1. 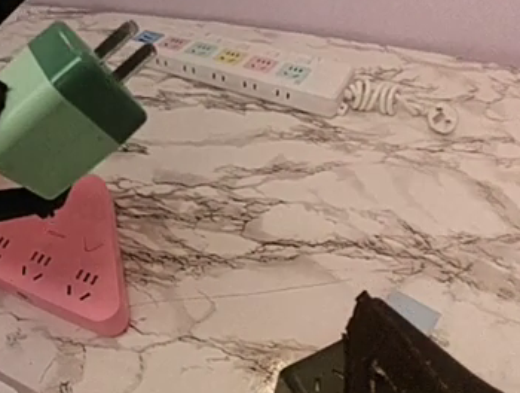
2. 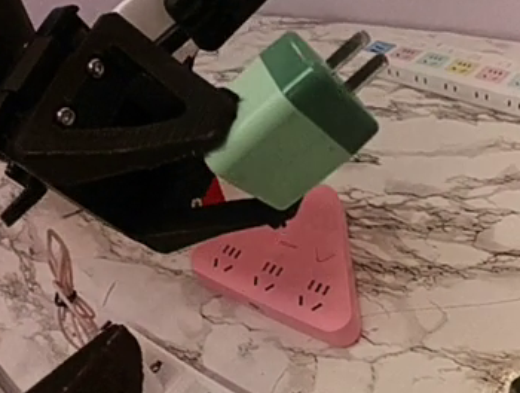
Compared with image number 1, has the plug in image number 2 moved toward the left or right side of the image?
right
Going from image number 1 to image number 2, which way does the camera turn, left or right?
left
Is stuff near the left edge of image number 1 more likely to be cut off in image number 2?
no
